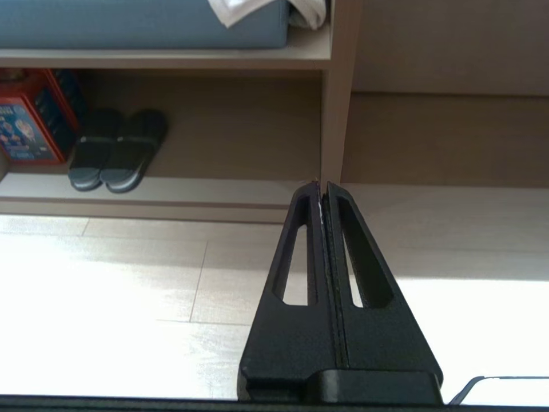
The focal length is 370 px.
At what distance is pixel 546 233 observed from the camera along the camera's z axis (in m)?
0.83

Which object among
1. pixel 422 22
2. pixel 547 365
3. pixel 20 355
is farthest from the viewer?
pixel 422 22

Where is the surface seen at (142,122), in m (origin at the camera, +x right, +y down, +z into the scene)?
(-0.345, -0.220, 0.987)

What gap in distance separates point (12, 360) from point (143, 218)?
0.38m

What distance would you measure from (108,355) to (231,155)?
0.52 meters

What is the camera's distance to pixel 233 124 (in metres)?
1.01

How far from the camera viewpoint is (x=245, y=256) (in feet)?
2.77

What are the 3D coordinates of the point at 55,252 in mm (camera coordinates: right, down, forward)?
(-507, 107, 877)

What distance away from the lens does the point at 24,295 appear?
81.4 centimetres

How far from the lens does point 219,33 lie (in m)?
0.56

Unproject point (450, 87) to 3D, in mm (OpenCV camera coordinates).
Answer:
(550, -370, 1135)

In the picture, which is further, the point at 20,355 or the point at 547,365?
the point at 20,355

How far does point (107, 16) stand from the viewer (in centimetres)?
56.0

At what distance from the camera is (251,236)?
2.881 feet

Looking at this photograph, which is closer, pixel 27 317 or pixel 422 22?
pixel 27 317

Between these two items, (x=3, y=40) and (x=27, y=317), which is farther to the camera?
(x=27, y=317)

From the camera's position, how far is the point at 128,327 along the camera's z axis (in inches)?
29.88

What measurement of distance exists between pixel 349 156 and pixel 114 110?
0.66m

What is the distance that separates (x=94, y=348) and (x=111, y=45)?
1.837ft

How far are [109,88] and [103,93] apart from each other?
2.8 centimetres

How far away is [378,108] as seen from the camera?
112.4 cm

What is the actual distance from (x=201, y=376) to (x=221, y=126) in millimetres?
622

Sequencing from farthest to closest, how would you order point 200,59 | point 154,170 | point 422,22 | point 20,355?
point 422,22
point 154,170
point 20,355
point 200,59
